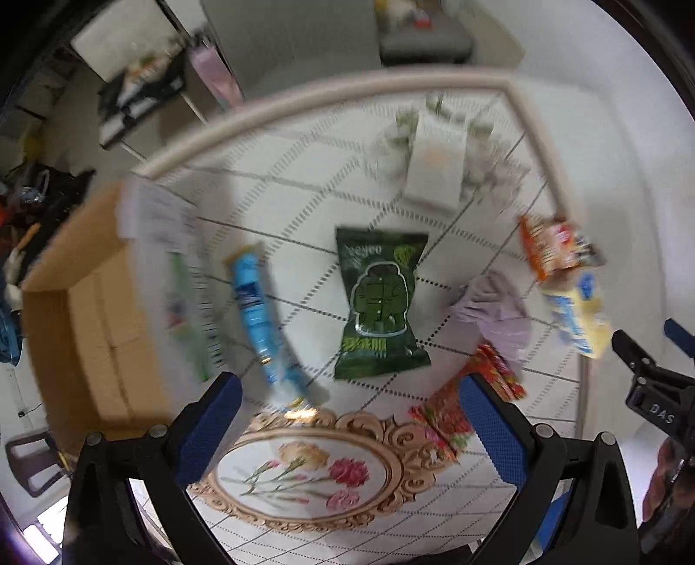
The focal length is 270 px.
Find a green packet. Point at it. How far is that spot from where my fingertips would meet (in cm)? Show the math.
Where the fingertips would meet: pixel (349, 365), depth ≈ 13.1 cm
Green packet: pixel (379, 304), depth ≈ 20.8 cm
Ahead = object depth - fingertip depth = 20.8 - 13.1 = 7.7 cm
Right of the fingertips ≈ 2.3 cm
Down from the fingertips ≈ -2.8 cm
Distance = √(ahead² + right² + down²) = √(7.7² + 2.3² + (-2.8)²) = 8.5 cm
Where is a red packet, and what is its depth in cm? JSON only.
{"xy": [450, 407], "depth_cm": 22.0}
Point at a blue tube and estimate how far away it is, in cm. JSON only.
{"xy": [260, 321], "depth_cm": 22.6}
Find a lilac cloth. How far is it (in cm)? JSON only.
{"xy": [499, 313], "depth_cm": 21.4}
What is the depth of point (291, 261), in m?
0.24
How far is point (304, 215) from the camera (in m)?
0.24
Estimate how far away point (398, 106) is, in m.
0.23
